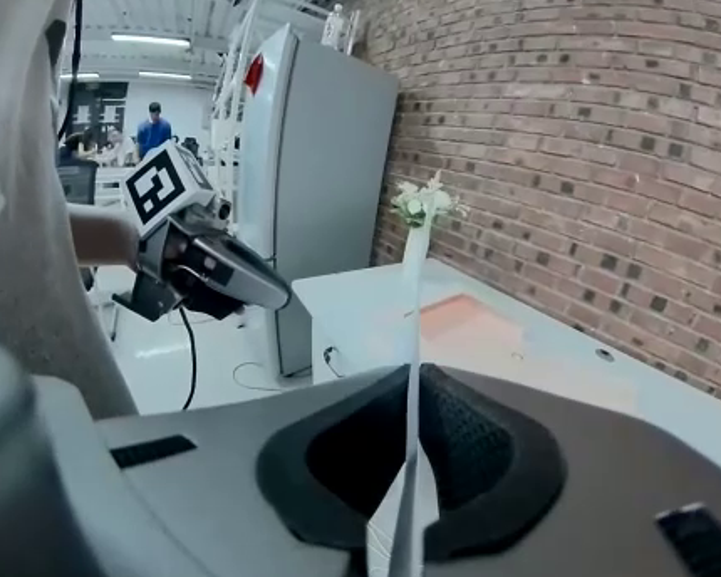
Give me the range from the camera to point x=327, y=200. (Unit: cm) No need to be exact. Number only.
103

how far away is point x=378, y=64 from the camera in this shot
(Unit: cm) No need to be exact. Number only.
110

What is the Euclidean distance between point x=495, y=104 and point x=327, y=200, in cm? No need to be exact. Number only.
76

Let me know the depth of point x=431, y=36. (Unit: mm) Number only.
777

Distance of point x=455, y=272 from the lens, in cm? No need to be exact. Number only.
94

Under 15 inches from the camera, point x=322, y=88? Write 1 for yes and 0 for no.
0

